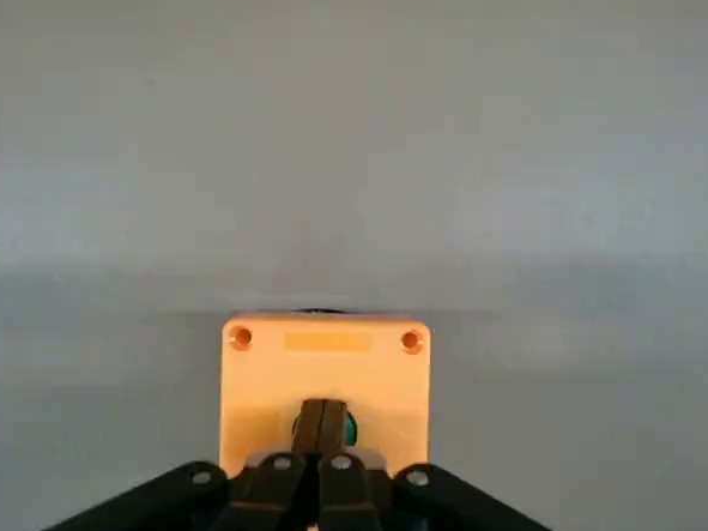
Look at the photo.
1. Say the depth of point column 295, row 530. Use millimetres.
Approximately 101 millimetres.
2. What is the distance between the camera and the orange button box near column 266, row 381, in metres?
Approximately 0.164 metres.
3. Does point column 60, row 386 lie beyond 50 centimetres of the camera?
No.
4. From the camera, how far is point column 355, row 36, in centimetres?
Approximately 22.8 centimetres.
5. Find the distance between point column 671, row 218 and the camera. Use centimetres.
Approximately 23.9 centimetres.
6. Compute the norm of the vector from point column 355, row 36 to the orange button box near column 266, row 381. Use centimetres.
Approximately 16.9 centimetres.
